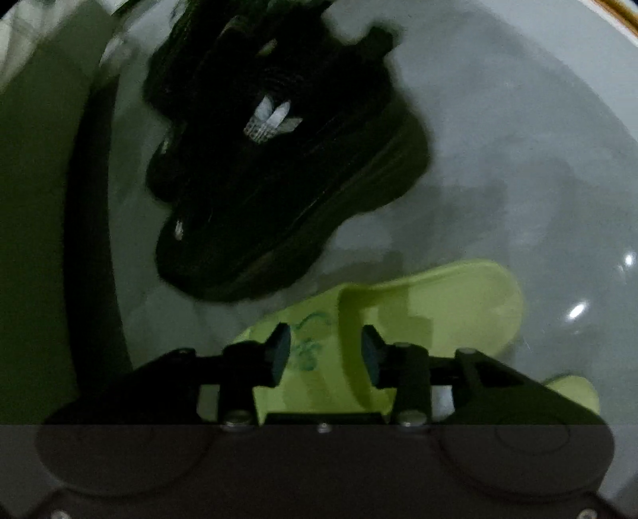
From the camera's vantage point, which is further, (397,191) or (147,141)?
(147,141)

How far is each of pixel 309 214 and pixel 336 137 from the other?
0.167 feet

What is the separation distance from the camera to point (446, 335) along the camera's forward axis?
189 millimetres

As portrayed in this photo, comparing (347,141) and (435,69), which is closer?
(347,141)

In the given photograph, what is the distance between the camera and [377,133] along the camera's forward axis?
15.4cm

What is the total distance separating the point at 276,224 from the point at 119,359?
0.907 ft

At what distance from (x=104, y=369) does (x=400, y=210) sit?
15.09 inches

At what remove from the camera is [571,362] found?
165mm

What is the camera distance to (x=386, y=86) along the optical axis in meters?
0.139

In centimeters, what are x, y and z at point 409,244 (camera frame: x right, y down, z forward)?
(6.3, -2.1, 21.5)

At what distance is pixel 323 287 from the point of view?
227 millimetres

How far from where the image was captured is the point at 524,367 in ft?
0.571

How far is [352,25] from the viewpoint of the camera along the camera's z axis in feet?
1.117

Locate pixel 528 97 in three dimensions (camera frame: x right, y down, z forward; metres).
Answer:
(0.207, -0.179, 0.210)

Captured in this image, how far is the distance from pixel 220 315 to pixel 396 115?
8.29 inches

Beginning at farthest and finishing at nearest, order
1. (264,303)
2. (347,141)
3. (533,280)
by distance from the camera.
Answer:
(264,303) > (533,280) > (347,141)

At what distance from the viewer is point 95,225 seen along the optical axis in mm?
356

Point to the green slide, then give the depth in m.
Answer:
(438, 307), 0.193 m
